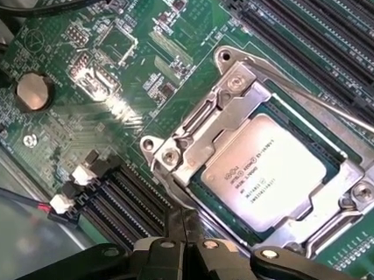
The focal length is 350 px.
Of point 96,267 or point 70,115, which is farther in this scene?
point 70,115

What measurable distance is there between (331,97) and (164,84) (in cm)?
7.4

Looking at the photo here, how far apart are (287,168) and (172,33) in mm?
80

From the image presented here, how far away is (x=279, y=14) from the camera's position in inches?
5.81

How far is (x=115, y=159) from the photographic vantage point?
0.171 m

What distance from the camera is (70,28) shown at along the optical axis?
0.171 m

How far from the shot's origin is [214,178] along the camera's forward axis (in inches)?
6.23

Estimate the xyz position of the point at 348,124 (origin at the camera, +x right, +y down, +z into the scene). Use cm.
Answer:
(6.7, -0.7, 14.9)

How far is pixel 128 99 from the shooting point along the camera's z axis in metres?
0.170

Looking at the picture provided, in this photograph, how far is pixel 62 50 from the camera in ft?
0.572

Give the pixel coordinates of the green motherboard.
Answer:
[136,44]

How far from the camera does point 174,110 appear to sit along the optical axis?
0.166 m

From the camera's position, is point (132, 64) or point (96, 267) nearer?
point (96, 267)

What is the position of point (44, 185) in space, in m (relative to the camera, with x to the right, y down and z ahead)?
(-0.080, 0.025, 0.188)

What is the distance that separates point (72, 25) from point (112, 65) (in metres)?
0.031

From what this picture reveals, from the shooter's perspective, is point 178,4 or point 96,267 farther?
point 178,4

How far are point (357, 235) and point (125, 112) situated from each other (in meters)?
0.119

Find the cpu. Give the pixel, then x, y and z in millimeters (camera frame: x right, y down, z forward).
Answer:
(266, 174), at (34, 15, 153)

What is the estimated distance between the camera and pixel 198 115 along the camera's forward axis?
0.158 meters
